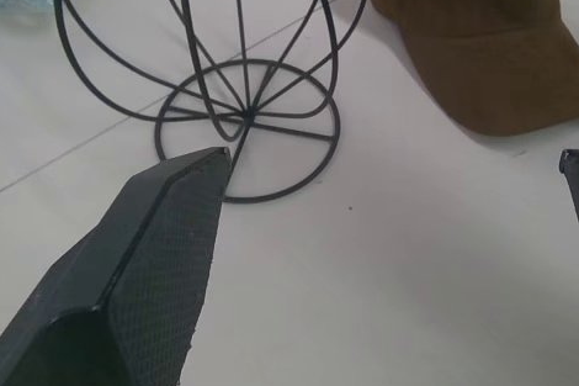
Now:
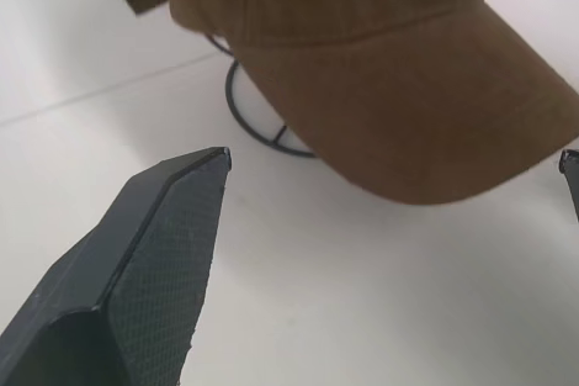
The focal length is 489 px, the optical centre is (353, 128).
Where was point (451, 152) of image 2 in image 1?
moved
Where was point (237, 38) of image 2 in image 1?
moved
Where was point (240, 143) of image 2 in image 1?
hidden
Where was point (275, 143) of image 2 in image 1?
hidden
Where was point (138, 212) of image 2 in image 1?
on the gripper
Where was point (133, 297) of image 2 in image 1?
on the gripper
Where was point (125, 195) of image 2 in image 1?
on the gripper
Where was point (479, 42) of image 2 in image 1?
moved
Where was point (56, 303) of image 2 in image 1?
on the gripper
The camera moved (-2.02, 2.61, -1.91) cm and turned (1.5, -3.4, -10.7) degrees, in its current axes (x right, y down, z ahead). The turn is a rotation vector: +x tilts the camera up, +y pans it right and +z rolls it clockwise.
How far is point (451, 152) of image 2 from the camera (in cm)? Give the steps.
In image 1: it moved, so can't triangulate
Depth by eye ≈ 21.5 cm
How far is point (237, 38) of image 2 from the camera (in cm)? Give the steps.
In image 1: it moved, so can't triangulate
Depth by eye ≈ 22.9 cm
